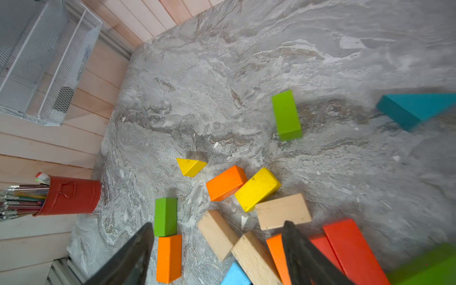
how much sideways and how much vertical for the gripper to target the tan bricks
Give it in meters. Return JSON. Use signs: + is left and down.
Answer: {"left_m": 0.004, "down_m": 0.129}
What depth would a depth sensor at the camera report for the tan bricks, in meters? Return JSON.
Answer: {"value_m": 0.231}
